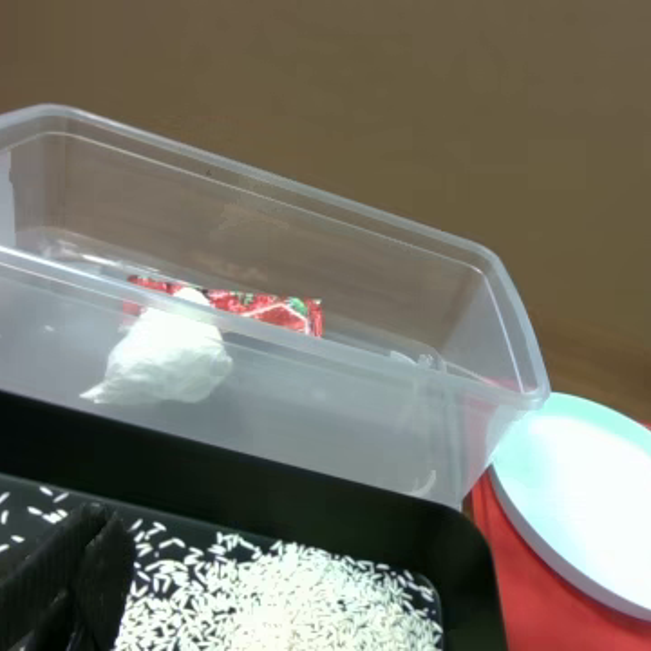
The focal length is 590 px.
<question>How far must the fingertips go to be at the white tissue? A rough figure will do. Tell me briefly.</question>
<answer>About 195 mm straight-line.</answer>
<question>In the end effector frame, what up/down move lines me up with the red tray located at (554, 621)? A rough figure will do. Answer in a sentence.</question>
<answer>Nudge it 196 mm down.</answer>
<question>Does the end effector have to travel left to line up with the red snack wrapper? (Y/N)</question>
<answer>Y</answer>
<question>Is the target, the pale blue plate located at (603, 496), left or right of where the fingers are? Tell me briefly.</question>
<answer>Easy: right.</answer>
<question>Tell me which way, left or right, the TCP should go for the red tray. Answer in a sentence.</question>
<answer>That's right.</answer>
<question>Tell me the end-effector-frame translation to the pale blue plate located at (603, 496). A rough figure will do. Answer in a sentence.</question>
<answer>It's 128 mm right, 204 mm down and 234 mm forward in the gripper's frame.</answer>
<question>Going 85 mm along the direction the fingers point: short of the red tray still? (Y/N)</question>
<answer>Y</answer>
